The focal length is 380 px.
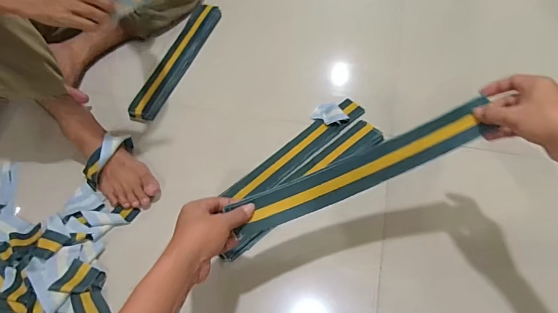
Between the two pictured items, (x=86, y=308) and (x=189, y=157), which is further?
(x=189, y=157)

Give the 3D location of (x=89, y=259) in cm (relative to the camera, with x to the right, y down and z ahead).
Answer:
(-32.9, 17.8, 67.2)

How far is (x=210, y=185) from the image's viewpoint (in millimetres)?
778

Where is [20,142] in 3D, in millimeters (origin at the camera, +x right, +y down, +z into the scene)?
(-547, -29, 819)

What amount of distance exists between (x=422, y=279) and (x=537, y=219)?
0.259 metres

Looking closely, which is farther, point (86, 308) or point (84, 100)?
point (84, 100)

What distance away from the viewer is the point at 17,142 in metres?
0.821

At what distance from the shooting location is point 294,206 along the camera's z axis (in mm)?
575

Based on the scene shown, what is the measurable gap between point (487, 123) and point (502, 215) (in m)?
0.320

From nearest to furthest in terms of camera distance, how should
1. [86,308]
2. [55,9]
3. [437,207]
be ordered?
[55,9] → [86,308] → [437,207]

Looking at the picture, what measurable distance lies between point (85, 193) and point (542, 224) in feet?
2.799

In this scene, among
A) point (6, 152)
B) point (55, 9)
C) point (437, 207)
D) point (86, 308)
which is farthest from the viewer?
point (6, 152)

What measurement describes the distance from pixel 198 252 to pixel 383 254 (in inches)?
13.79

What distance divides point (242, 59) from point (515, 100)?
2.295 feet

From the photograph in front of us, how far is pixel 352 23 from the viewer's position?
114.1 cm

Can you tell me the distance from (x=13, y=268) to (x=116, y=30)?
1.969 ft

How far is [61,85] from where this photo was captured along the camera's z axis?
71.4cm

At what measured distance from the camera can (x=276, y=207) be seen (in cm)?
56.6

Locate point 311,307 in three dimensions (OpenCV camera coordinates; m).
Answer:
(0.052, 0.244, 0.620)

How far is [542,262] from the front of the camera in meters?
0.684

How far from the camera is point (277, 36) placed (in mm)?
1124

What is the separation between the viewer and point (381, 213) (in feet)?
2.290

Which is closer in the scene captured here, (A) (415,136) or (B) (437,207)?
(A) (415,136)
